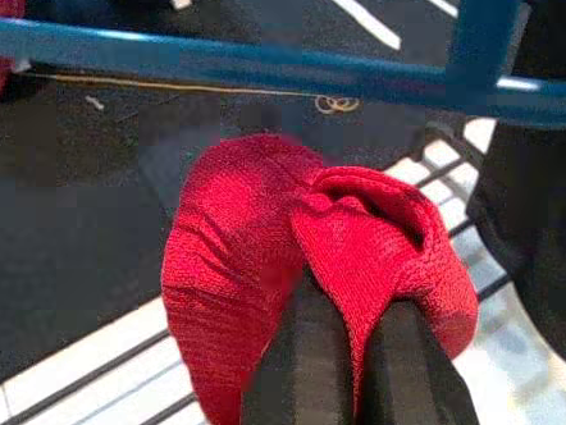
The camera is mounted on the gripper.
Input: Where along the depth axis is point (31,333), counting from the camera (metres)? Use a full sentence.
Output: The camera sees point (31,333) at a depth of 0.876 m.
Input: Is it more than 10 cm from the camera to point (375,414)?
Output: No
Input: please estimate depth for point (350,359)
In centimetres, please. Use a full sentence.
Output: The camera is separated from point (350,359) by 6.9 cm.
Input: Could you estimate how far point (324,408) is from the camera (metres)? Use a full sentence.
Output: From the viewpoint of this photo, point (324,408) is 0.062 m away.
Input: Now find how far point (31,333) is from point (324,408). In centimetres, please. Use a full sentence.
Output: The distance of point (324,408) from point (31,333) is about 93.1 cm.
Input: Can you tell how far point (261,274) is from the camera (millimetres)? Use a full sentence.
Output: Looking through the camera, point (261,274) is about 123 mm away.
